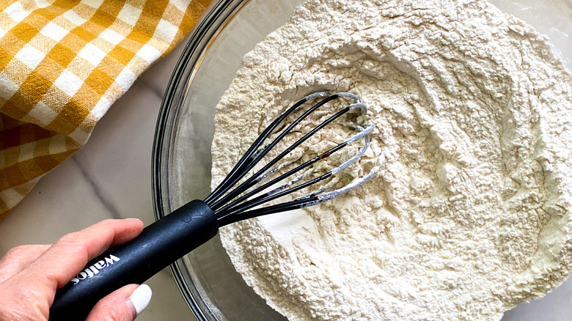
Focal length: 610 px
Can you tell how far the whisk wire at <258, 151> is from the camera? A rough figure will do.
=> about 38 cm
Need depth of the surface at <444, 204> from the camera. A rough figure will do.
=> about 38 cm
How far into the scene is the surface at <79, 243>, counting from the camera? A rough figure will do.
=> about 30 cm
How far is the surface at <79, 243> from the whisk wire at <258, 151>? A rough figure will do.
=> about 13 cm
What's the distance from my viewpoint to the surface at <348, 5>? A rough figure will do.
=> about 37 cm
